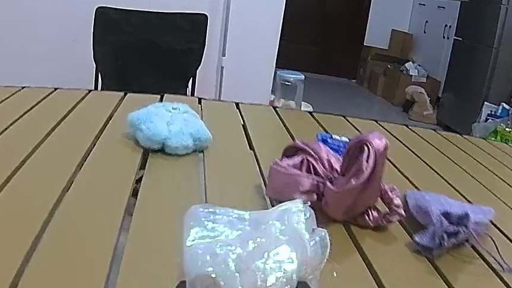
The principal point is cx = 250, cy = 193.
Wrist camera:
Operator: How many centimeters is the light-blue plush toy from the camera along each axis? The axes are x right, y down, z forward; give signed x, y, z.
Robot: (-8.6, -6.4, 47.5)
